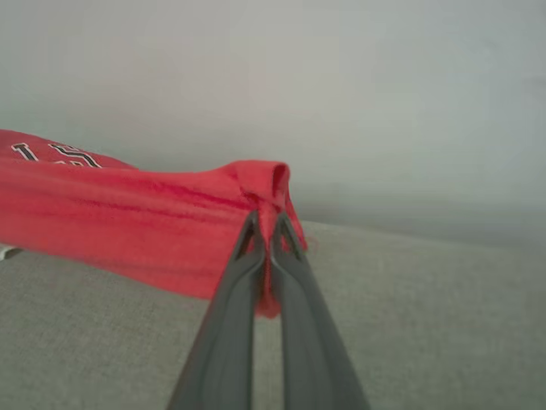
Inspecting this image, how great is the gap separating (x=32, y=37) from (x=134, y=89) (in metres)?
0.117

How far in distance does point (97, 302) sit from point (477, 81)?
348 mm

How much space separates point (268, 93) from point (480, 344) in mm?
259

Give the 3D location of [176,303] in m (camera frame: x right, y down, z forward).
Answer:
(-0.066, 0.068, 0.188)

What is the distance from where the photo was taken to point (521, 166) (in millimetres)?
291

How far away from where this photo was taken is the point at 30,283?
201 millimetres

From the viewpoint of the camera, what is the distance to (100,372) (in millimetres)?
160

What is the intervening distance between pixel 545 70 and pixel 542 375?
0.226 meters

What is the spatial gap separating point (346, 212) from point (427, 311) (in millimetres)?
213

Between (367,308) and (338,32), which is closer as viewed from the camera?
(367,308)

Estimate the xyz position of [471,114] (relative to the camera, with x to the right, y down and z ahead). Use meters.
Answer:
(0.185, -0.085, 0.257)

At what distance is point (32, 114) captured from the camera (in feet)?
1.117

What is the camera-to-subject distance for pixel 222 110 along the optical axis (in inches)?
11.64

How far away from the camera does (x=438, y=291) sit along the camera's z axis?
193 millimetres

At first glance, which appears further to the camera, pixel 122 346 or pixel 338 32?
pixel 338 32

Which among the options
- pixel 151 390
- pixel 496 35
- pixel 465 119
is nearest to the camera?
pixel 151 390

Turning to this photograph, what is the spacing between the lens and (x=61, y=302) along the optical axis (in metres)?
0.190

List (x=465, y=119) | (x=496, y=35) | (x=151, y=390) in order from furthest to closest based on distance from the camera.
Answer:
(x=465, y=119) → (x=496, y=35) → (x=151, y=390)

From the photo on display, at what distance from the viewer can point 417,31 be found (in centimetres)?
21.6

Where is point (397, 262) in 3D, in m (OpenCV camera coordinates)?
(0.093, 0.043, 0.209)

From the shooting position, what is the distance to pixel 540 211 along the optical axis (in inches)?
13.16

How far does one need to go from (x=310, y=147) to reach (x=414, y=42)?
0.135m

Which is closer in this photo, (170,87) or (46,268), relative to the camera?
(46,268)
